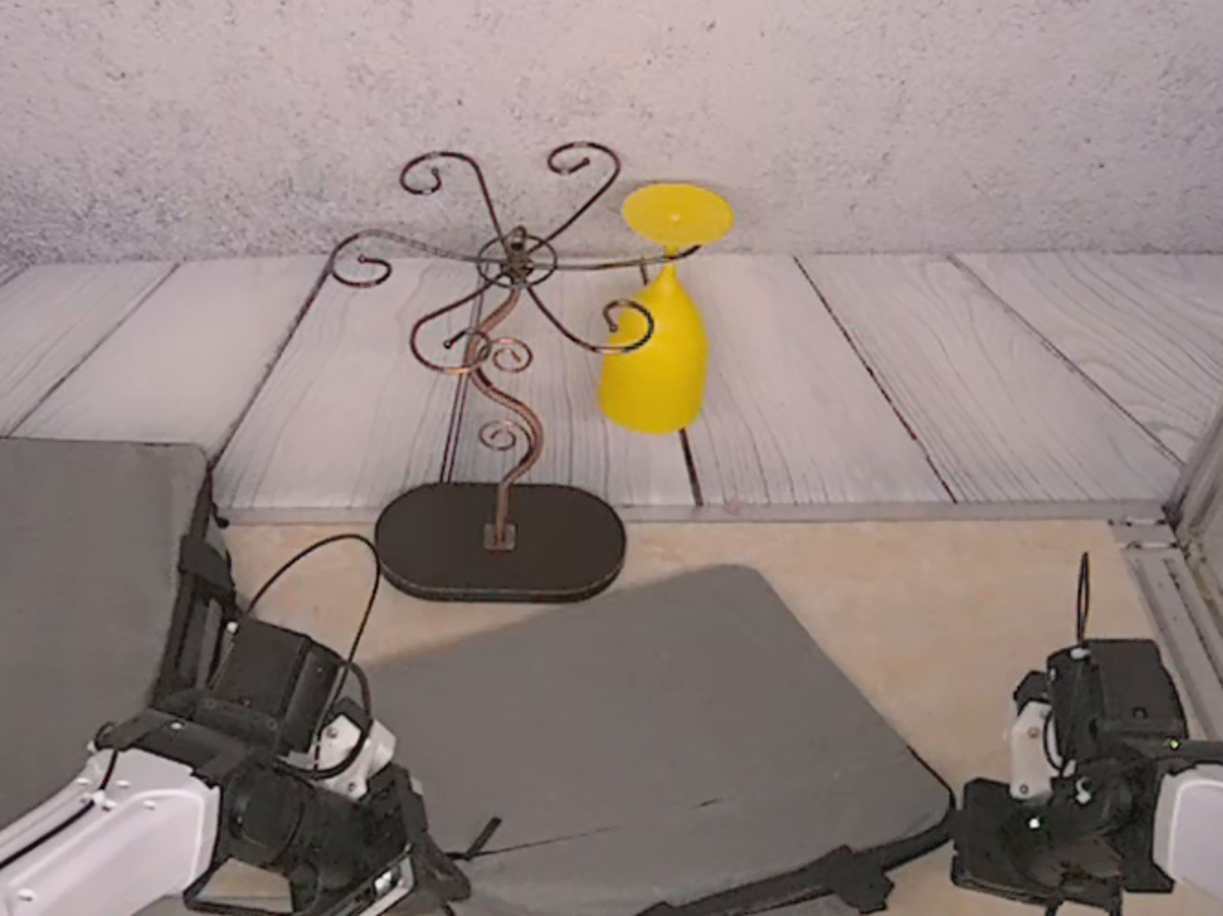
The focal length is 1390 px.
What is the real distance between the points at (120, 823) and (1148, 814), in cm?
49.4
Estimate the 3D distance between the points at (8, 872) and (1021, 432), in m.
0.986
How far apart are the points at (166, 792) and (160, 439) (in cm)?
62.6
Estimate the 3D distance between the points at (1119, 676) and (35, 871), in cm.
58.2
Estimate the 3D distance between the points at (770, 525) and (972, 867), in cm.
46.0
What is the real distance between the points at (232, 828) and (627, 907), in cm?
31.8
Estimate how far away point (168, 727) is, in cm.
69.6
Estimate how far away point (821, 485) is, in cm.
126.1
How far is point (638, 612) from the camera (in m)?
1.149
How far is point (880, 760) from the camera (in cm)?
103.2
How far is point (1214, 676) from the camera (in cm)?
114.3
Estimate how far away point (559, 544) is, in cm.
119.8
